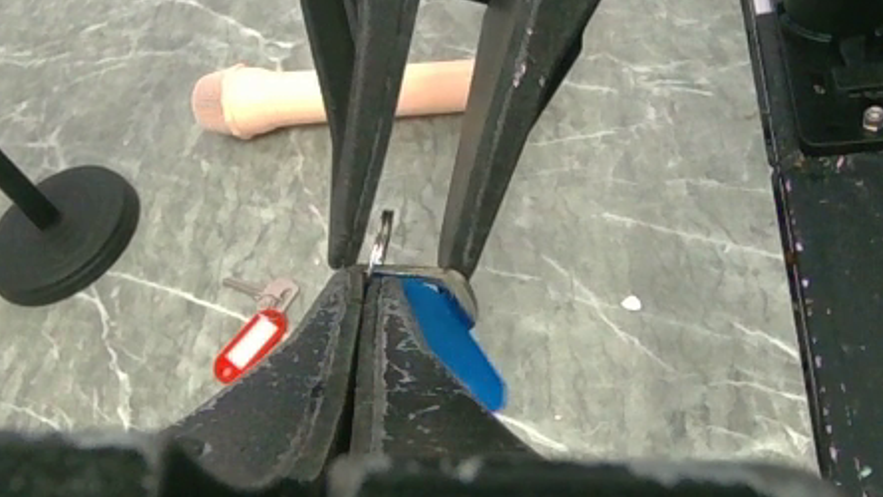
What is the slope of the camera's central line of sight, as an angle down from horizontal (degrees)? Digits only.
50
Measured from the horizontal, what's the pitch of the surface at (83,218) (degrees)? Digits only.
3
